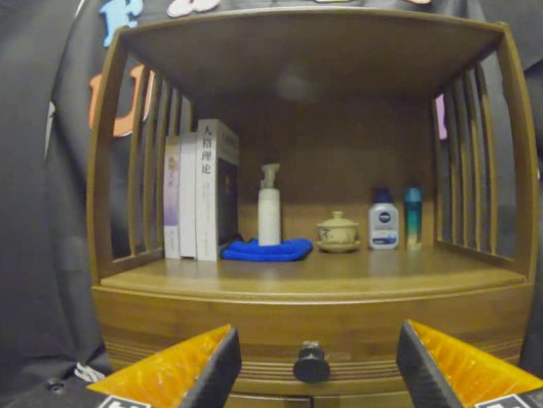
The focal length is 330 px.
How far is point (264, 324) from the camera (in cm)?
32.1
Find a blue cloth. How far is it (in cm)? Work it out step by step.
Location: (242, 251)
Edges: (222, 251), (310, 249)
Size in the image = √((310 − 222)² + (251 − 249)²) = 88 px
Physical size ≈ 15.2 cm
Distance = focal length × physical size / size in the image = 330 × 15.2 / 88 = 57.0 cm
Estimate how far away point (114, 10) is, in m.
0.946
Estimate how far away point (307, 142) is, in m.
0.698
